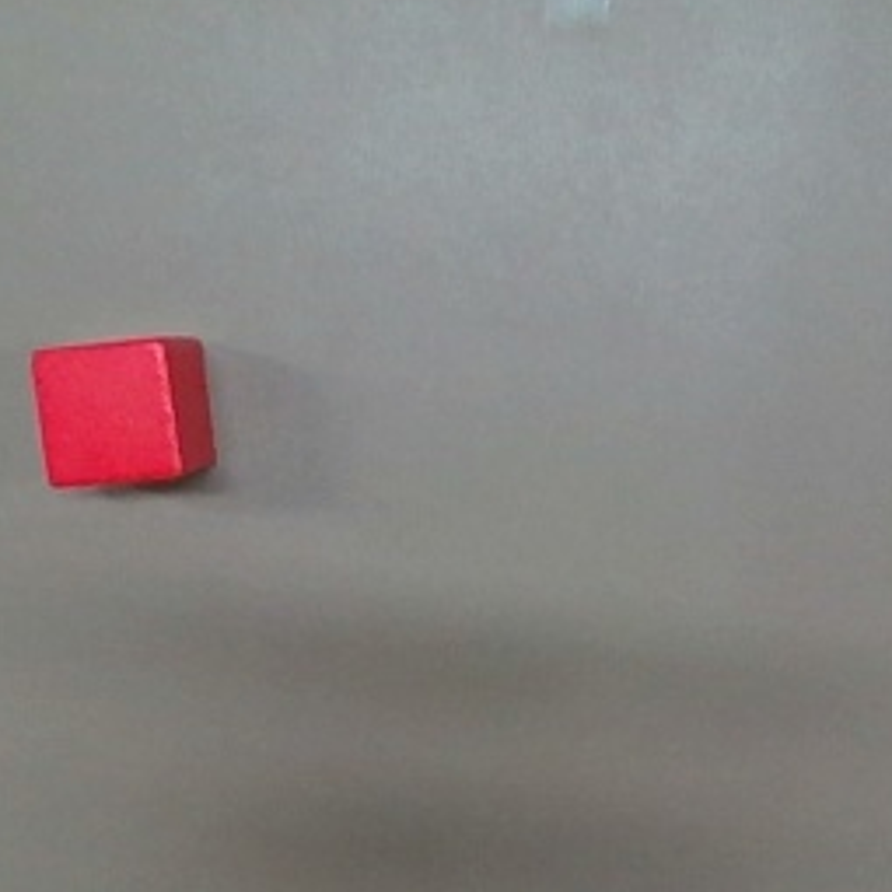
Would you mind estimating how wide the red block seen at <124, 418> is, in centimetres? 5.9 centimetres.
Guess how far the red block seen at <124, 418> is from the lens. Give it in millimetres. 477 millimetres.
